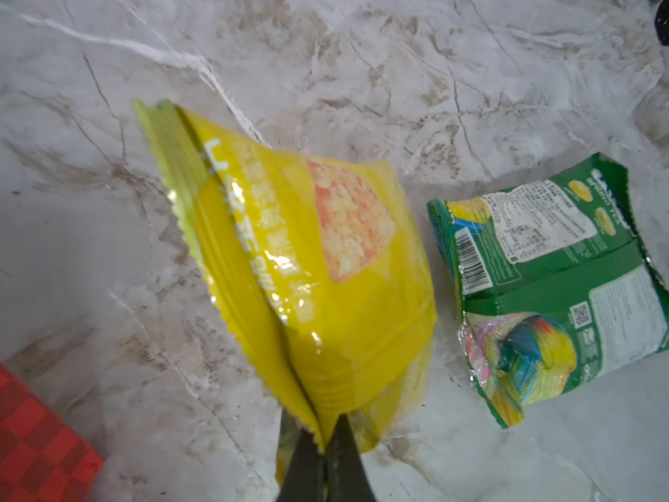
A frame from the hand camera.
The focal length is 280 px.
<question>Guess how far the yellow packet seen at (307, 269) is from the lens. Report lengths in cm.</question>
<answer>about 7 centimetres</answer>
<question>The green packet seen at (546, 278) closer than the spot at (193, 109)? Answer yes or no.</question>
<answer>yes</answer>
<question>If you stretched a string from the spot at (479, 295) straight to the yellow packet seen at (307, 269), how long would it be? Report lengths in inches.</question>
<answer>about 5 inches</answer>
